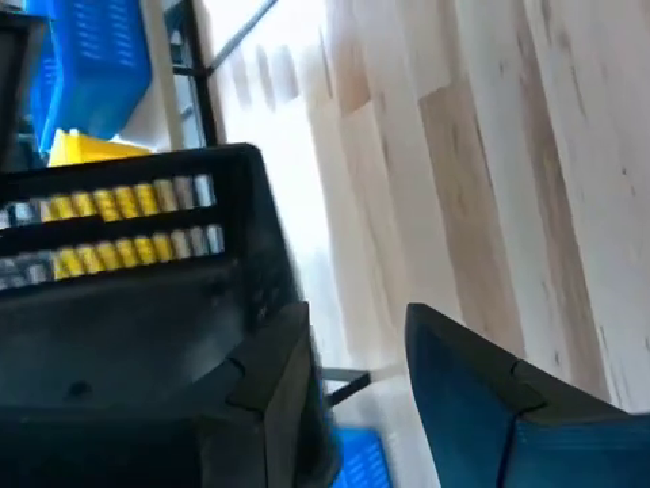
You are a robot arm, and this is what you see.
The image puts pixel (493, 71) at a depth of 28.3 centimeters.
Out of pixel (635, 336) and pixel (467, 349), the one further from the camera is pixel (635, 336).
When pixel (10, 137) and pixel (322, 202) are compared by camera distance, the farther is pixel (322, 202).
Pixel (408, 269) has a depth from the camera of 35.7 centimeters.
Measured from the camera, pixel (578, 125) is 24.7 centimeters away.
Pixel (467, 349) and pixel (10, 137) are 12.5 centimeters apart.
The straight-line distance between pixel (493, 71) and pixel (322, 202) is 19.9 centimeters.
